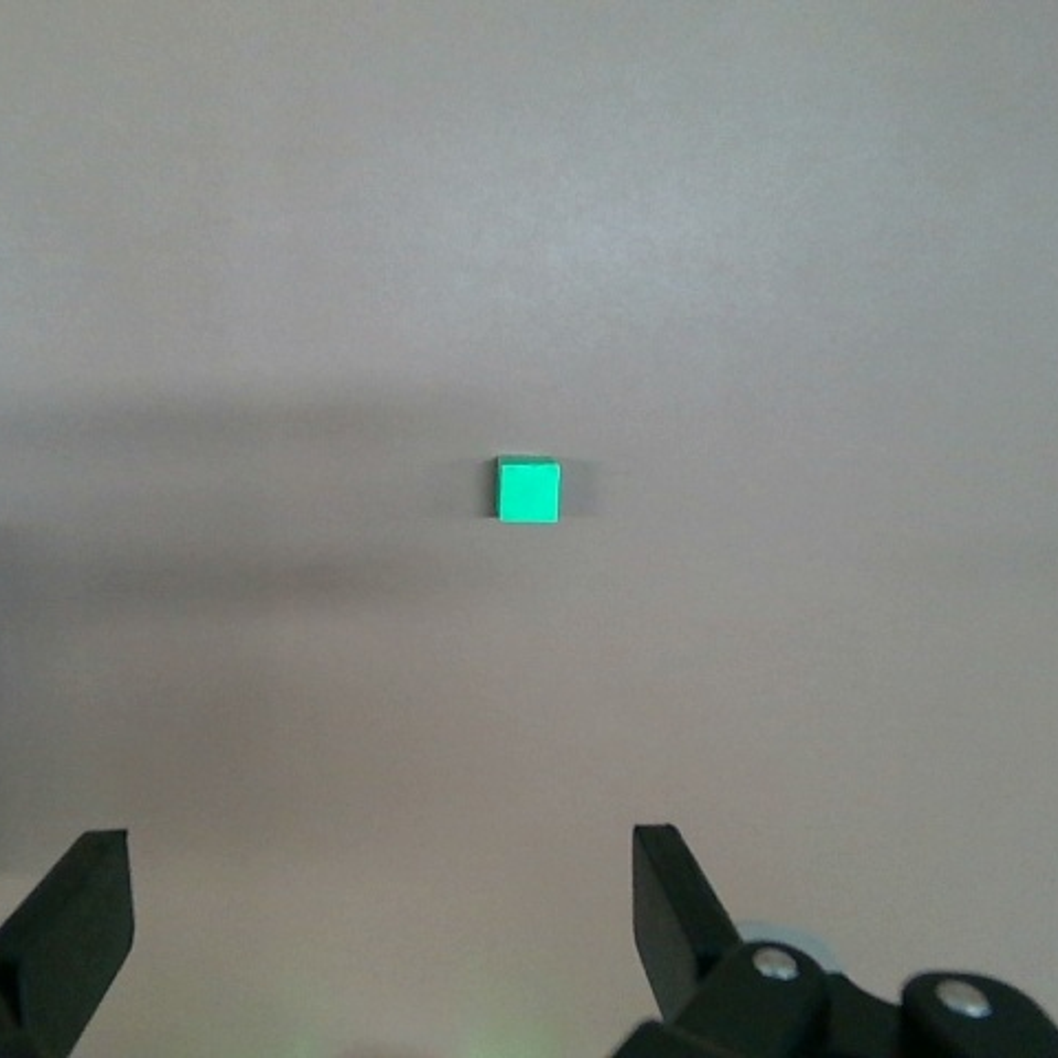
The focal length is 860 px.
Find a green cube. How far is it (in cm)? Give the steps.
Location: (530, 479)
Endpoints: (530, 457), (530, 523)
Size in pixels = 523 − 457 = 66 px
Real size ≈ 4.0 cm
Distance = focal length × real size / size in pixels = 860 × 4.0 / 66 = 52.1 cm
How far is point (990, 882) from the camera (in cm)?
62.0
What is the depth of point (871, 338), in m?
0.52
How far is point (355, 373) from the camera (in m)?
0.53
